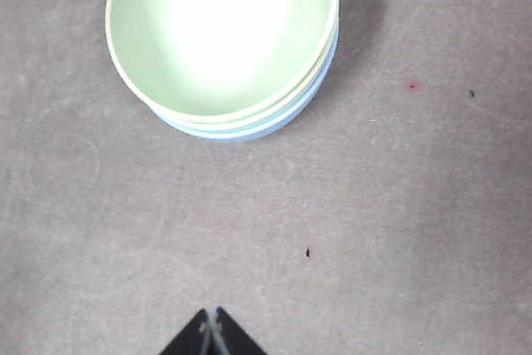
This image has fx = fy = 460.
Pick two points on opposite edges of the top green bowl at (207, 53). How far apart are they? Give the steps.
Physical size ≈ 12.3 cm
Edges: (111, 54), (320, 54)
Size in the image = 320 - 111 = 209 px
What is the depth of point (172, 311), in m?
0.336
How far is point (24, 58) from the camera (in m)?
0.404
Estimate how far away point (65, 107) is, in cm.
38.6
